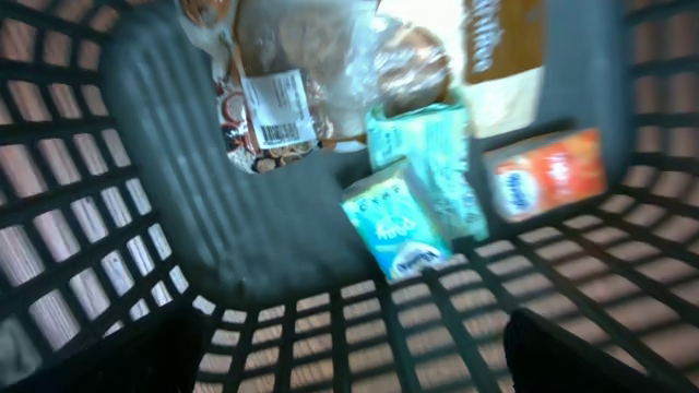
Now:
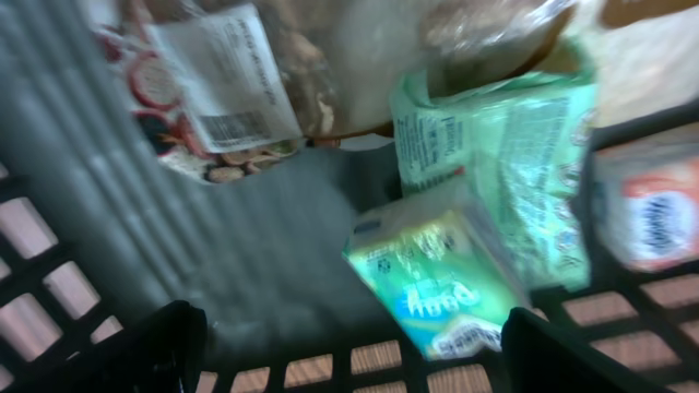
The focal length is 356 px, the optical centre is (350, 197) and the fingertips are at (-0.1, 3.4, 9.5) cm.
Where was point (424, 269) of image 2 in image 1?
[385, 209]
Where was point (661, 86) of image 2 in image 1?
[507, 116]
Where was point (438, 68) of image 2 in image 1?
[389, 102]
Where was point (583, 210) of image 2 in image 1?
[479, 187]
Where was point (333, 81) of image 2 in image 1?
[333, 109]
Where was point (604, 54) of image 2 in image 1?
[471, 97]
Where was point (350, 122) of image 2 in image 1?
[342, 132]
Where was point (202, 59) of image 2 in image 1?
[269, 94]
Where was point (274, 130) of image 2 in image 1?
[301, 134]
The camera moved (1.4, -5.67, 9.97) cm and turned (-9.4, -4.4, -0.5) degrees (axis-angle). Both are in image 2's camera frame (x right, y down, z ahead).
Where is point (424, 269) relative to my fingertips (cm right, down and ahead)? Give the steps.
Same point in image 1: (385, 209)
Lens distortion: small
With the camera's turn undone = (385, 209) rotated by (9.4, 4.4, 0.5) degrees = (413, 151)
Shift in y = 151 - 269 = -118 px
Pixels from centre = 151 - 197 = -46 px
Depth = (focal length * move down - pixels from centre * move ahead) / shift = (356 * (-5.67) - (-46) * 9.97) / (-118) = (-2018.52 - (-458.62)) / (-118) = -1559.9 / (-118) = 13.2 cm
Right of the camera = (x - centre x) * depth / focal length = (424 - 350) * 13.2 / 356 = 2.7 cm
Down from the camera = (y - centre y) * depth / focal length = (269 - 197) * 13.2 / 356 = 2.7 cm
Offset = (right, down, depth) - fingertips = (2.7, 2.7, 13.2) - (-0.1, 3.4, 9.5) = (2.8, -0.7, 3.7) cm
Between the fingers? no
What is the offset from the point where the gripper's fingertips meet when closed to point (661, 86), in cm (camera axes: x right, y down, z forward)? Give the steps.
Same point in image 1: (507, 116)
Lens distortion: small
With the camera's turn undone = (507, 116) rotated by (9.4, 4.4, 0.5) degrees = (552, 49)
Shift in x = 552 - 661 = -109 px
Pixels from centre = 552 - 350 = 202 px
Depth = (focal length * move right - pixels from centre * move ahead) / shift = (356 * 1.4 - 202 * 9.97) / (-109) = (498.4 - 2013.94) / (-109) = -1515.54 / (-109) = 13.9 cm
Right of the camera ~ 12.3 cm
Down from the camera ~ -4.4 cm
Offset = (right, down, depth) - fingertips = (12.3, -4.4, 13.9) - (-0.1, 3.4, 9.5) = (12.4, -7.8, 4.4) cm
Between the fingers? no
